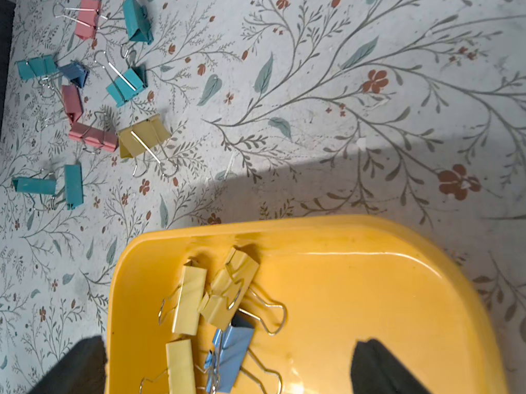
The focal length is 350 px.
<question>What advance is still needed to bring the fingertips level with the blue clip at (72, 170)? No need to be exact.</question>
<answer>34 cm</answer>
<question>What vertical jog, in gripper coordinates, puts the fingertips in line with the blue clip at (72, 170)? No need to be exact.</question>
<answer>down by 13 cm</answer>
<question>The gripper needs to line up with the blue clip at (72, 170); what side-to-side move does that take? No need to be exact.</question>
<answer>left by 21 cm</answer>
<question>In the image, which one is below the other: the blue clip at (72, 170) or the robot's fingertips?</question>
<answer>the robot's fingertips</answer>
